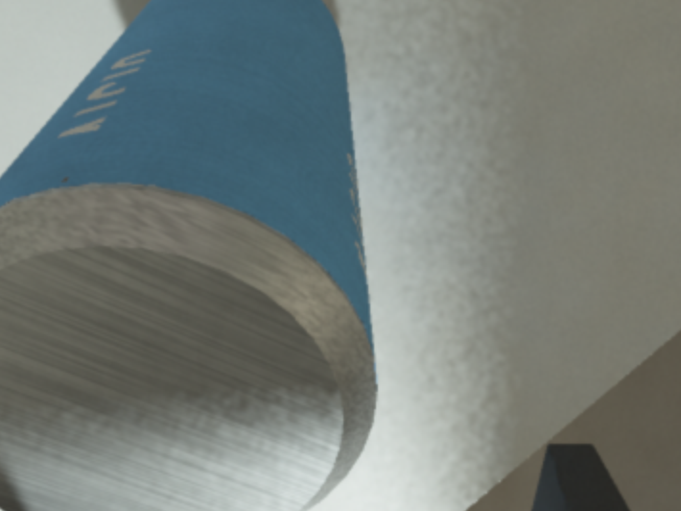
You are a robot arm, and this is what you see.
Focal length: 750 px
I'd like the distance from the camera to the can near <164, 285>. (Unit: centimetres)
Estimated at 7.2 centimetres.

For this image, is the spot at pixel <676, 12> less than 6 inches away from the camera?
No.

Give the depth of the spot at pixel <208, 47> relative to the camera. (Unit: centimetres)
Approximately 11.3 centimetres.

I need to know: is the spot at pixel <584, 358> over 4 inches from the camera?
Yes.

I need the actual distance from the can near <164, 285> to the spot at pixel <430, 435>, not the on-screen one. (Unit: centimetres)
Best guess: 20.9 centimetres.

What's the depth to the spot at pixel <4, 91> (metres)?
That's 0.199 metres.

